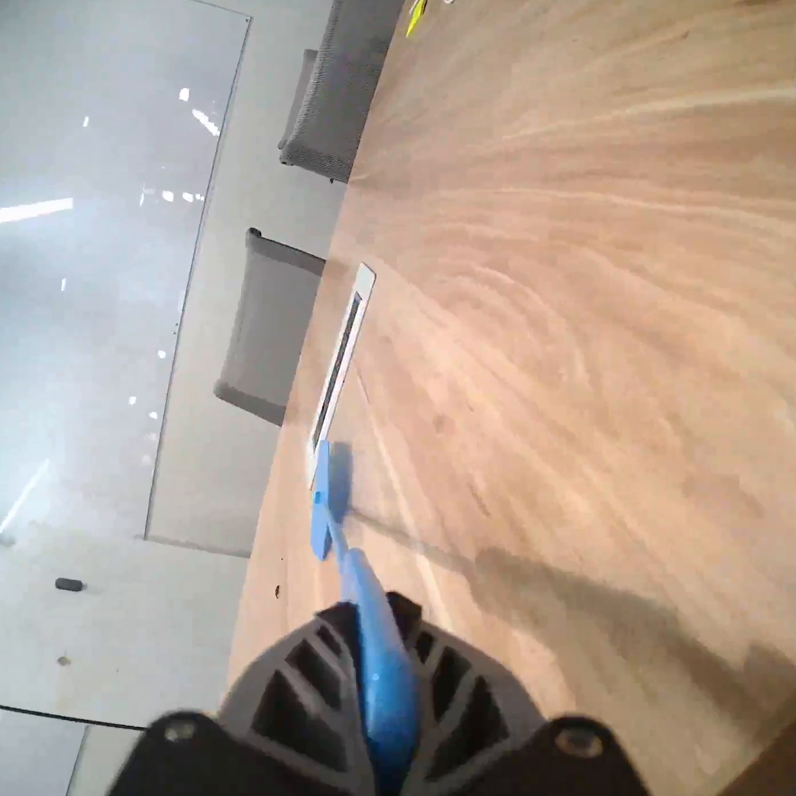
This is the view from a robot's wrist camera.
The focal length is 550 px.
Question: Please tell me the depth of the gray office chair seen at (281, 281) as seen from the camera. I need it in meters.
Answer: Around 1.252 m.

